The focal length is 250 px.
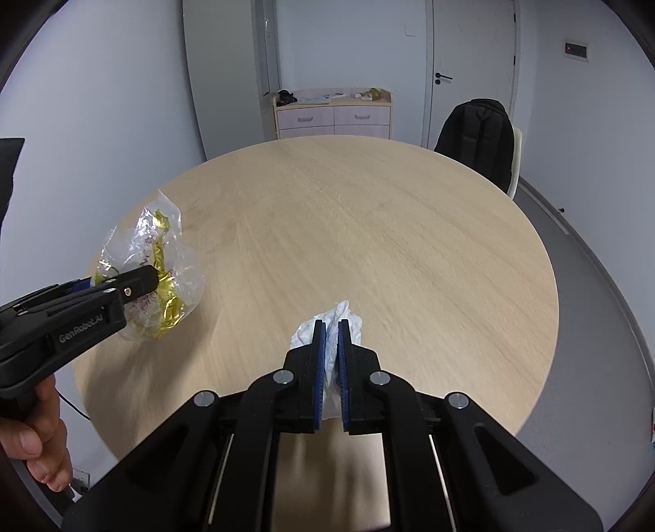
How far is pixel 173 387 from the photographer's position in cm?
18.0

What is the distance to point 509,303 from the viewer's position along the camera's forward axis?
0.23 metres

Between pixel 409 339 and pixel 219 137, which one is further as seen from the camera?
pixel 219 137

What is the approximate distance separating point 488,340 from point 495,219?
0.24 metres

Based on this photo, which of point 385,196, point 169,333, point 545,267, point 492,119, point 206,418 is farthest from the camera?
point 492,119

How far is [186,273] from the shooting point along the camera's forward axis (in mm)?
170

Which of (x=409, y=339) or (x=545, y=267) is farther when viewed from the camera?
(x=545, y=267)

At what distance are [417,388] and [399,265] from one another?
142mm

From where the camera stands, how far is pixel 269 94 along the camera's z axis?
1.29 metres

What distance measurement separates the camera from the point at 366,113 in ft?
4.83

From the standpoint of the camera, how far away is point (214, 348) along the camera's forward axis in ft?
0.70

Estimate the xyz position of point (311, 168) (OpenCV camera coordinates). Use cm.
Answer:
(-4.6, -20.6, 49.7)

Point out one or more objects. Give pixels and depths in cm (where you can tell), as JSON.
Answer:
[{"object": "black backpack", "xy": [479, 135], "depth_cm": 75.7}, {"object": "crumpled white tissue", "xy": [348, 317]}]

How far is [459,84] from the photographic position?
5.266ft

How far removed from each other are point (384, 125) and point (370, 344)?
1709mm

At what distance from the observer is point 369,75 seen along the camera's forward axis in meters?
1.62

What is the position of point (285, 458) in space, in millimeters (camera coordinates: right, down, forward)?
(-35, 139, 144)

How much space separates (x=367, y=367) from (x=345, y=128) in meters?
1.77
